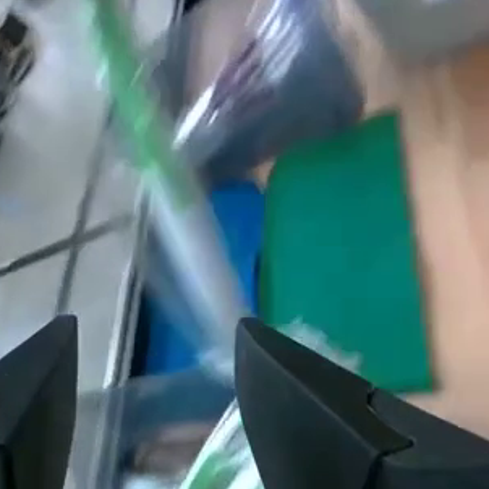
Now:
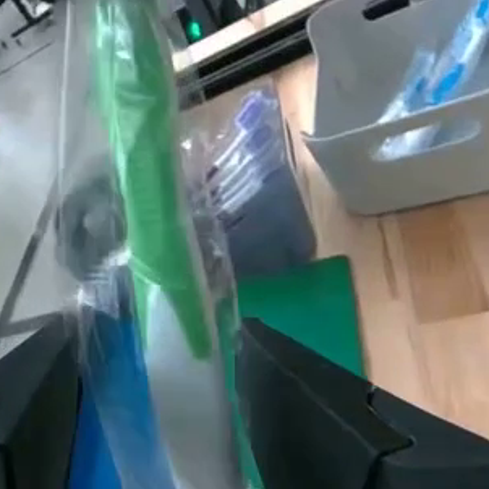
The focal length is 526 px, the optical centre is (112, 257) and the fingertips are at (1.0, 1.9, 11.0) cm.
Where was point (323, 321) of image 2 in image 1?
[370, 177]
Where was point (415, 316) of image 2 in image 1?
[464, 156]
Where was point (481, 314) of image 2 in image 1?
out of view
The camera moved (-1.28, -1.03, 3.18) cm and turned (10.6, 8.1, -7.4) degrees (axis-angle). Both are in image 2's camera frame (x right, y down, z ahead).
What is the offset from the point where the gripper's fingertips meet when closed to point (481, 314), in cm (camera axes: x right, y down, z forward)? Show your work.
Match in image 1: out of view, so can't triangulate
Depth ~ 28.7 cm
Right of the camera ~ 20.4 cm
Down from the camera ~ 3.2 cm
From the fingertips = (right, down, depth) - fingertips = (20.4, 3.2, 28.7) - (1.0, 1.9, 11.0) = (19.4, 1.3, 17.7) cm
Between the fingers? no
